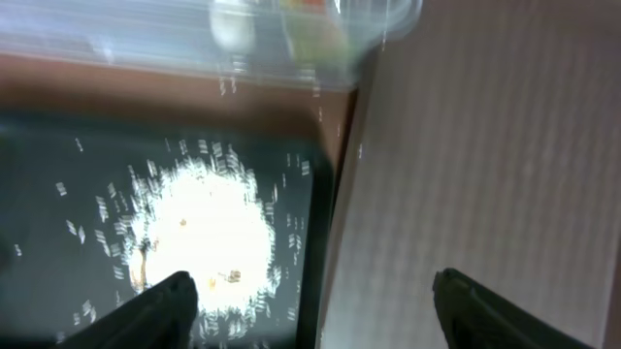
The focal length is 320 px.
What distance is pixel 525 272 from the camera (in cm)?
29.0

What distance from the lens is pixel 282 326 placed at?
25.8cm

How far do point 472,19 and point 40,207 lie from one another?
391mm

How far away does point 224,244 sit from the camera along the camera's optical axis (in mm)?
249

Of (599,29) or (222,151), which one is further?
(599,29)

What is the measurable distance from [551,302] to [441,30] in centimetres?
27.3

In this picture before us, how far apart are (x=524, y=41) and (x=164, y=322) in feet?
1.176

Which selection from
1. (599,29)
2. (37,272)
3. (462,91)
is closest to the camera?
(37,272)

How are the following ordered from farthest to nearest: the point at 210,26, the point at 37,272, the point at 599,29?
1. the point at 599,29
2. the point at 37,272
3. the point at 210,26

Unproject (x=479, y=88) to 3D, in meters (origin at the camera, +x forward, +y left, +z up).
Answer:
(0.286, -0.152, 0.079)

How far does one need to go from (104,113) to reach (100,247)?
4.06 inches

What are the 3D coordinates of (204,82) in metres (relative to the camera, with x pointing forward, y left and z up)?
(0.254, 0.088, 0.075)

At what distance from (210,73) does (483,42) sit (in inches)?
9.68

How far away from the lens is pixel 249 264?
252mm

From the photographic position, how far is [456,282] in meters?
0.081

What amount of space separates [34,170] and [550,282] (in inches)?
17.68

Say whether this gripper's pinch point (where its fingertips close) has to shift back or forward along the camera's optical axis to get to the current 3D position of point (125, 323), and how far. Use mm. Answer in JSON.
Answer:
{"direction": "back", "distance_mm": 29}

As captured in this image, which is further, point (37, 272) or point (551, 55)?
point (551, 55)

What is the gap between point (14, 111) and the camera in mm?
233

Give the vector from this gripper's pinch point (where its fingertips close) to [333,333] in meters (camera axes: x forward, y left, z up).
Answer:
(0.169, -0.018, -0.099)

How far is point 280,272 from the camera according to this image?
258mm

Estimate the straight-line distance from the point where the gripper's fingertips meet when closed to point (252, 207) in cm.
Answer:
16.6

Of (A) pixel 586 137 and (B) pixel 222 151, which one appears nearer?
(B) pixel 222 151

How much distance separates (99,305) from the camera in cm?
23.8

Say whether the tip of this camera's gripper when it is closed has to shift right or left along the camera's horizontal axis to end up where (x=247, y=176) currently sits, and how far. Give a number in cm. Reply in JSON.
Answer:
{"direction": "left", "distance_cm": 5.1}

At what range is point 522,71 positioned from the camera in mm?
293

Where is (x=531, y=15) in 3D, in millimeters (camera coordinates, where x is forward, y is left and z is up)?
(295, -207, 152)
